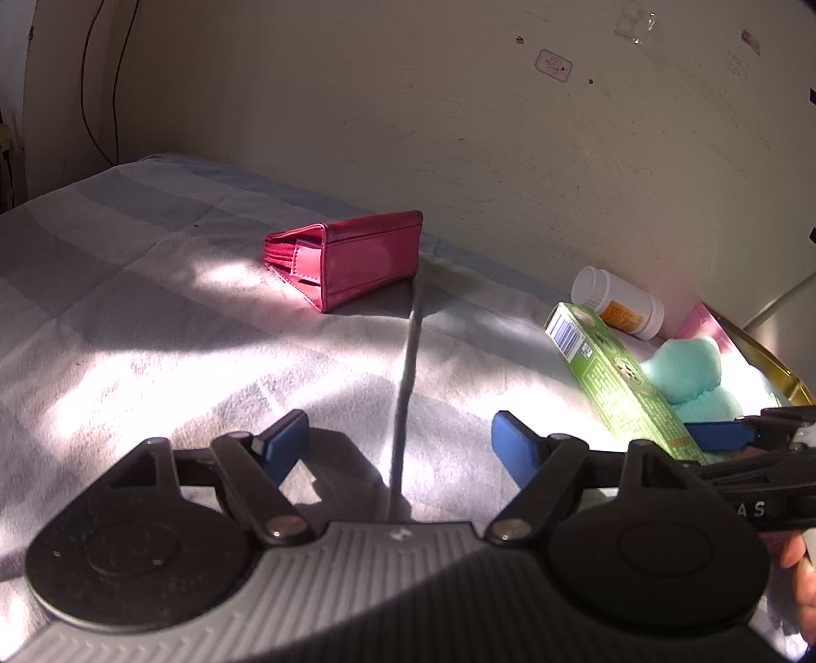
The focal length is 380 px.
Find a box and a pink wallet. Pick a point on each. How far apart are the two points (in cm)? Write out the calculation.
Box: at (617, 380), depth ≈ 21.7 cm
Pink wallet: at (347, 260), depth ≈ 22.6 cm
Offset across the image ≈ 19.0 cm
Depth offset = 22.6 − 21.7 = 0.9 cm
Straight-line distance = √(offset across the image² + depth offset²) = √(19.0² + 0.9²) = 19.0 cm
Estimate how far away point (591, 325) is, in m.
0.26
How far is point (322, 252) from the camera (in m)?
0.21
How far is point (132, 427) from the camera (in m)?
0.13
